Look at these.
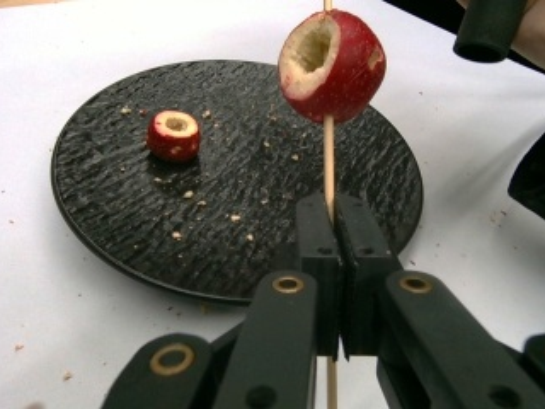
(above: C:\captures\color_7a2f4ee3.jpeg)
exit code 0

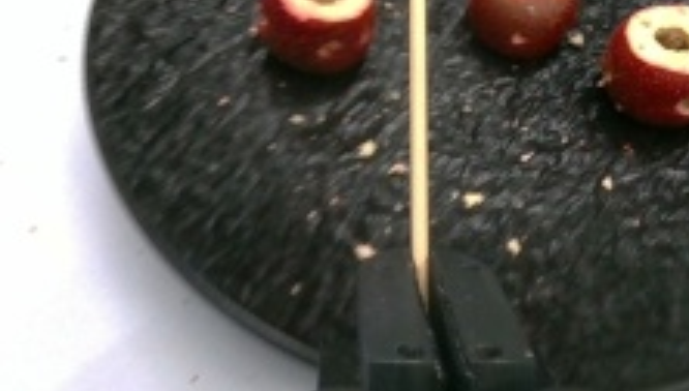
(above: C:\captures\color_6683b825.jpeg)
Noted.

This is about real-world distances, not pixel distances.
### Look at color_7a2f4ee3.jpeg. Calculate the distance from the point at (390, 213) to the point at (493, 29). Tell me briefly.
My estimate is 98 millimetres.

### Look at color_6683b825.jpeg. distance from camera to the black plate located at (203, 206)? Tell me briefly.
154 millimetres from the camera.

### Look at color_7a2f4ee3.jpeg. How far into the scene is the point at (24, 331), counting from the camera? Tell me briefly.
I'd say 155 millimetres.

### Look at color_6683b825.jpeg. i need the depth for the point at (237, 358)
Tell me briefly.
The point at (237, 358) sits about 154 millimetres away.

